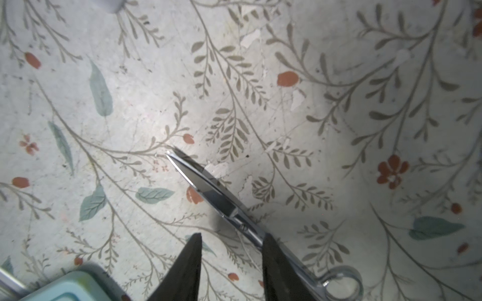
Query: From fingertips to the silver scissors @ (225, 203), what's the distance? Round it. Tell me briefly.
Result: From the fingertips, the distance to the silver scissors @ (225, 203) comes to 2 centimetres.
